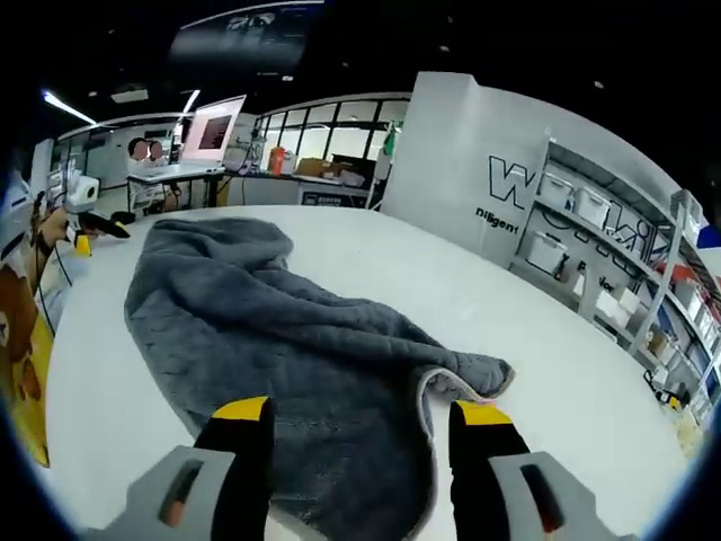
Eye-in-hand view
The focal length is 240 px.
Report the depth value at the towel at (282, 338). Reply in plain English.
The z-distance from the camera to the towel at (282, 338) is 8.5in.
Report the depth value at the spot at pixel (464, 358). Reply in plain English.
The z-distance from the camera to the spot at pixel (464, 358) is 8.1in.
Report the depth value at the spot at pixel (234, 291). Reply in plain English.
The z-distance from the camera to the spot at pixel (234, 291) is 8.3in.
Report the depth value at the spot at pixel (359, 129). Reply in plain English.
The z-distance from the camera to the spot at pixel (359, 129) is 134.0in.
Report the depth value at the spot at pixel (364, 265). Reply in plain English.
The z-distance from the camera to the spot at pixel (364, 265) is 18.4in.
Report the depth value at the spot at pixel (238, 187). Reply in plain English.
The z-distance from the camera to the spot at pixel (238, 187) is 63.1in.
